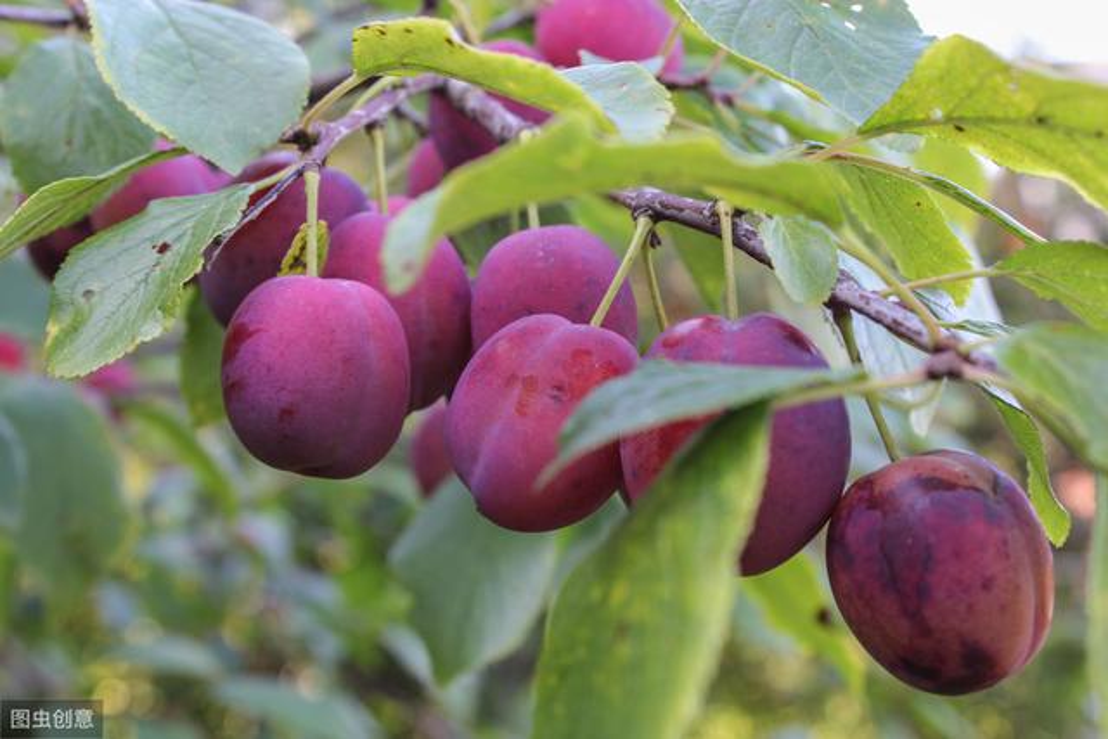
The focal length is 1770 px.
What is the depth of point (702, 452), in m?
0.275
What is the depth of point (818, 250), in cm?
31.4
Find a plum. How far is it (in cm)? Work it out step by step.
Position in the image: (790, 435)
Endpoints: (700, 317), (811, 539)
Size in pixels = sqrt((811 - 700)^2 + (539 - 317)^2) = 248 px
Physical size ≈ 4.2 cm
Depth = focal length * physical size / size in pixels = 1770 * 4.2 / 248 = 30.0 cm
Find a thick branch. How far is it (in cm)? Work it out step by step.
Position in the image: (710, 222)
Endpoints: (445, 92), (991, 362)
Size in pixels = sqrt((991 - 445)^2 + (362 - 92)^2) = 609 px
Physical size ≈ 11.5 cm
Depth = focal length * physical size / size in pixels = 1770 * 11.5 / 609 = 33.4 cm
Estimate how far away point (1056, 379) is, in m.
0.272
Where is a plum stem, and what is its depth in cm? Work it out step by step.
Position in the image: (868, 397)
Endpoints: (838, 308), (895, 461)
Size in pixels = sqrt((895 - 838)^2 + (461 - 308)^2) = 163 px
Physical size ≈ 3.0 cm
Depth = focal length * physical size / size in pixels = 1770 * 3.0 / 163 = 32.6 cm
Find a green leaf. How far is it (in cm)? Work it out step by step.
Position in the image: (596, 172)
Endpoints: (392, 224), (824, 165)
Size in pixels = sqrt((824 - 392)^2 + (224 - 165)^2) = 436 px
Physical size ≈ 6.5 cm
Depth = focal length * physical size / size in pixels = 1770 * 6.5 / 436 = 26.4 cm
